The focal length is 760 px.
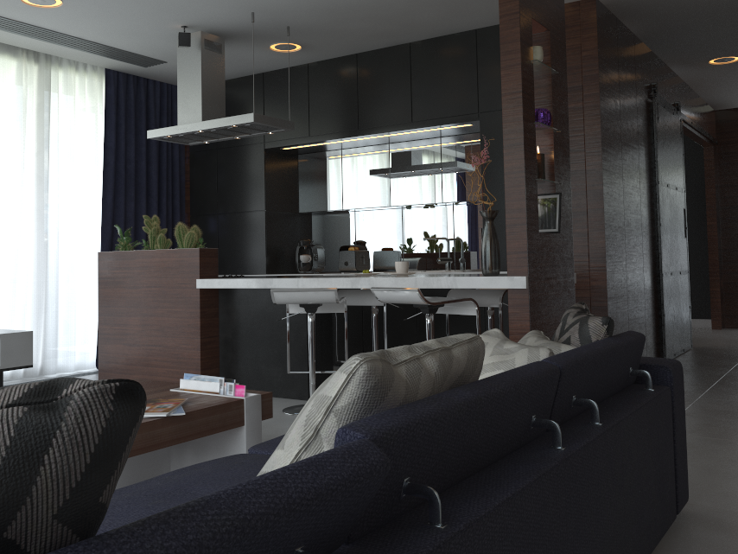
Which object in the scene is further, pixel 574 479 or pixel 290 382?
pixel 290 382

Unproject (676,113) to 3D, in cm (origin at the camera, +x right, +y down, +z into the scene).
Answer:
(279, -148, 690)

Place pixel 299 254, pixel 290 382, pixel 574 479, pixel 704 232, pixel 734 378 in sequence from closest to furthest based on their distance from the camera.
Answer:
pixel 574 479
pixel 290 382
pixel 734 378
pixel 299 254
pixel 704 232

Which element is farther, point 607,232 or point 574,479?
point 607,232

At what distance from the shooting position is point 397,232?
6726mm

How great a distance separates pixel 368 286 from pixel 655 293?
292cm

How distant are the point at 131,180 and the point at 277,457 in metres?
5.78

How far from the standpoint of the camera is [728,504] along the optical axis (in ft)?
8.76

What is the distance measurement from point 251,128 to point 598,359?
3786 millimetres

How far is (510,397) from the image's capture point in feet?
4.96

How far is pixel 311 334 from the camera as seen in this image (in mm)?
4440

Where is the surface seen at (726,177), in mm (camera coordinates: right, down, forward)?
(4162, -1162, 8932)

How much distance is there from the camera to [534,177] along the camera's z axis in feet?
12.8

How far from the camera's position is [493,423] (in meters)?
1.47

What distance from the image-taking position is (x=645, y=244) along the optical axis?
5863 mm

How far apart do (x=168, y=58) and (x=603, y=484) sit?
5341 millimetres

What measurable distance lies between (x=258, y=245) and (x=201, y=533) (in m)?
6.04

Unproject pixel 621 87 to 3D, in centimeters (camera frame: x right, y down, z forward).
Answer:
(181, -135, 542)

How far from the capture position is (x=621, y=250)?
17.4 ft

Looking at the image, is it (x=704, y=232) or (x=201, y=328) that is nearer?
(x=201, y=328)

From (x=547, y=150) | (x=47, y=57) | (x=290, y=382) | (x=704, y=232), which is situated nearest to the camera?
(x=547, y=150)

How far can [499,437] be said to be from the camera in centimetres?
151

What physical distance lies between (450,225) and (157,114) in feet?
9.37
